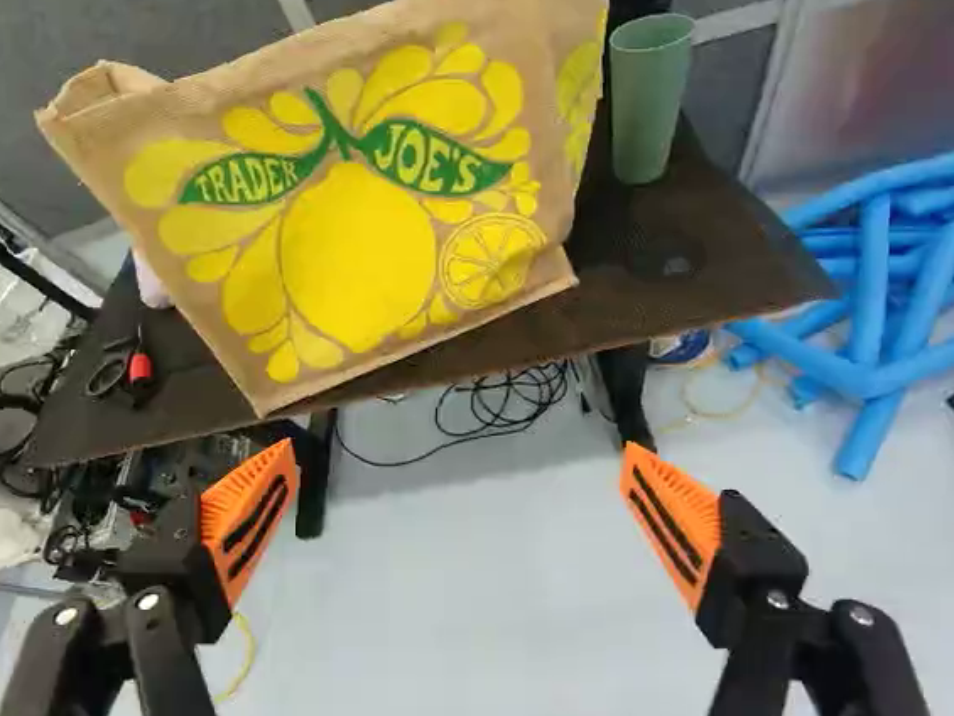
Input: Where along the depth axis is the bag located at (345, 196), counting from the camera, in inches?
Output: 16 inches
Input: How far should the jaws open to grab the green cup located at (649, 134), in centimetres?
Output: 8 centimetres
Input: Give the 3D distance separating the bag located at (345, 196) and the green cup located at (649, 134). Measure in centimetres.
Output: 41 centimetres
